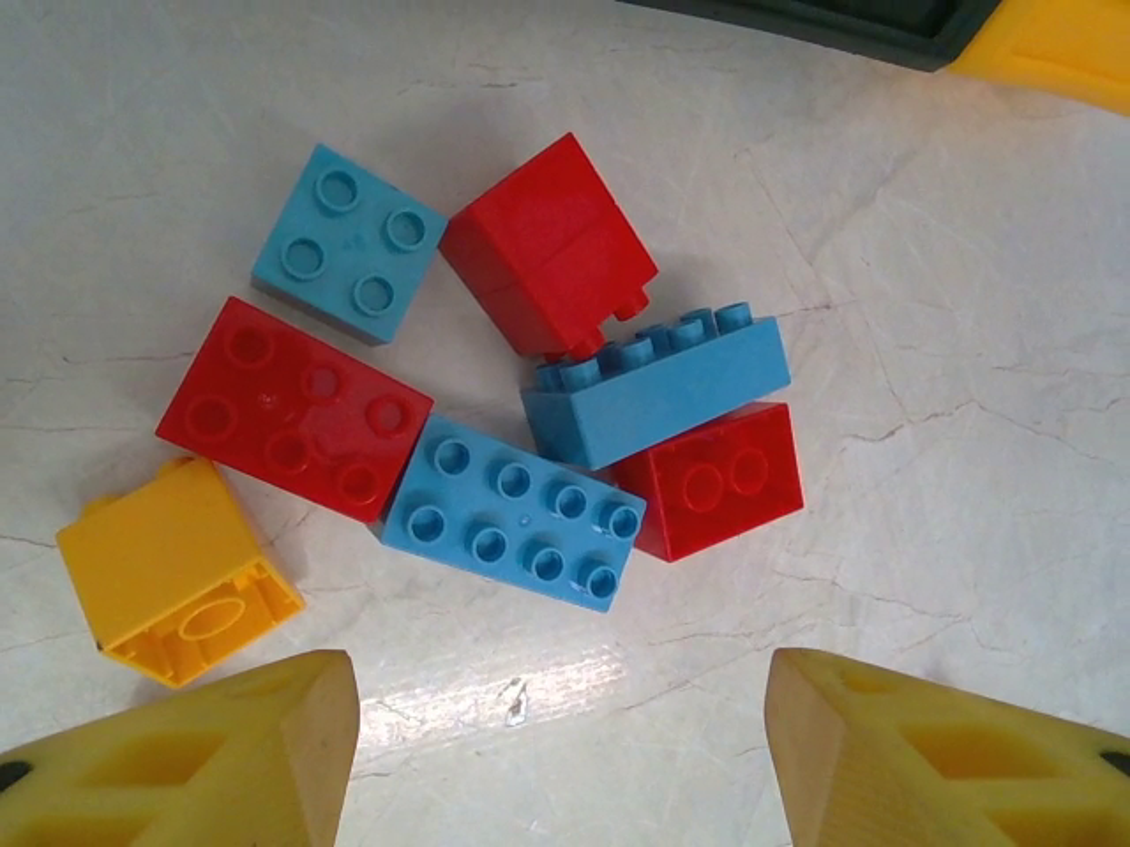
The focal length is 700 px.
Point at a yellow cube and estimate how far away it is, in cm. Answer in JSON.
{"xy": [179, 586], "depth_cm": 12.9}
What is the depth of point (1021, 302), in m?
0.273
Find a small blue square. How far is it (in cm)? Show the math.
Location: (350, 247)
Edge pixels: (281, 212), (419, 283)
Apparent span = √((419 - 281)² + (283 - 212)²) = 155 px
Physical span ≈ 3.2 cm
Distance from the camera = focal length · physical span / apparent span = 700 · 3.2 / 155 = 14.5 cm
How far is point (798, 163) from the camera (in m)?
0.222
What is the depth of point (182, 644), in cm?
14.3
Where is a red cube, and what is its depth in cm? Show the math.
Location: (548, 251)
Edge pixels: (500, 184), (601, 322)
Apparent span = √((601 - 500)² + (322 - 184)²) = 171 px
Physical span ≈ 3.8 cm
Distance from the camera = focal length · physical span / apparent span = 700 · 3.8 / 171 = 15.6 cm
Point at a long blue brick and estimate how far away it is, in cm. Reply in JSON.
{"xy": [597, 410], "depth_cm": 16.2}
